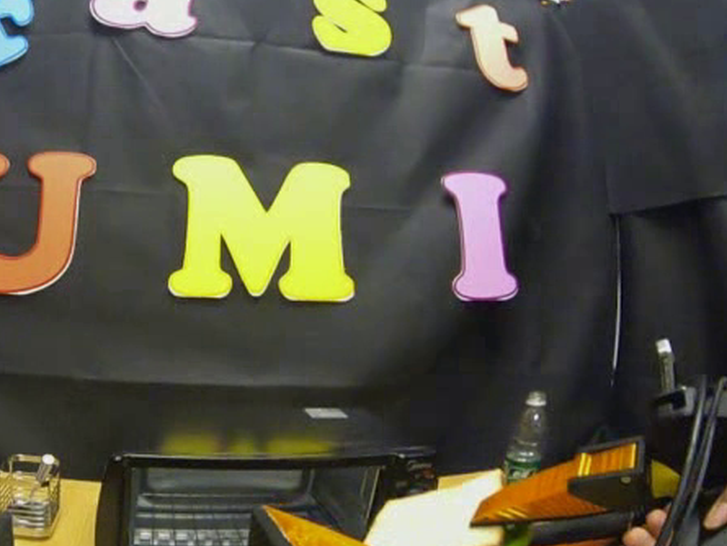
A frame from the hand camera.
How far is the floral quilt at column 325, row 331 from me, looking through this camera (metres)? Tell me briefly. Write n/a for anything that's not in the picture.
n/a
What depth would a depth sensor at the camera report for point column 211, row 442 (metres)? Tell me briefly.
0.450 m or so.
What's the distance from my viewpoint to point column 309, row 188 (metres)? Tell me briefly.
It's about 0.971 m away.
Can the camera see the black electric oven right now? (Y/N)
Y
